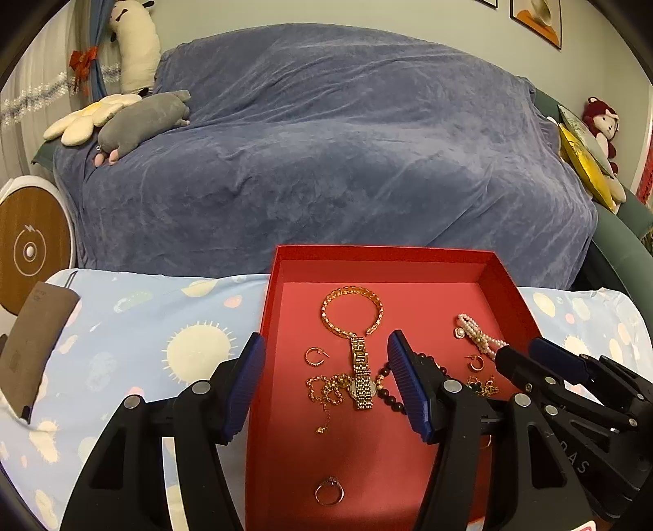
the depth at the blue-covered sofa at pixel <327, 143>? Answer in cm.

59.9 centimeters

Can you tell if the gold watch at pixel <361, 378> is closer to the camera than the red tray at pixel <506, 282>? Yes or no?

Yes

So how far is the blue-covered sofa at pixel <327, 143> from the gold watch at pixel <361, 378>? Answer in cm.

59.1 centimeters

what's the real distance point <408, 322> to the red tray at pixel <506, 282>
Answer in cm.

11.6 centimeters

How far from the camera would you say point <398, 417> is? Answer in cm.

17.0 centimeters

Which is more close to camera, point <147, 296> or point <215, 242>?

Point <147, 296>

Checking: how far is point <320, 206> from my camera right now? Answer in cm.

62.5 centimeters

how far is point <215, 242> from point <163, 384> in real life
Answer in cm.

58.1 centimeters

